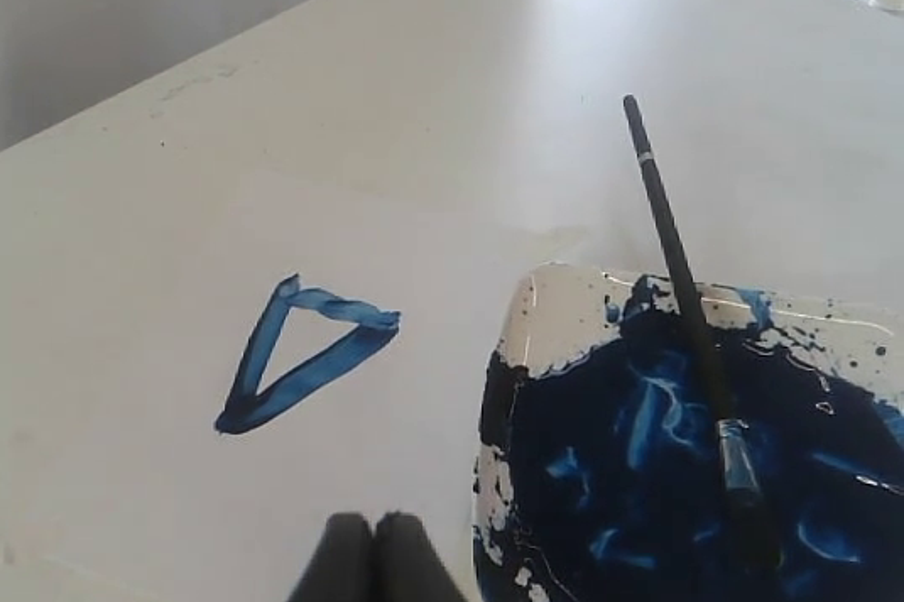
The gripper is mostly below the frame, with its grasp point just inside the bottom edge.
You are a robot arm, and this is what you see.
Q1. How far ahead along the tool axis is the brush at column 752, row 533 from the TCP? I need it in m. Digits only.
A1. 0.243

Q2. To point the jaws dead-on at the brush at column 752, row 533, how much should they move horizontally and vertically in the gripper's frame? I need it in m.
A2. right 0.185, down 0.149

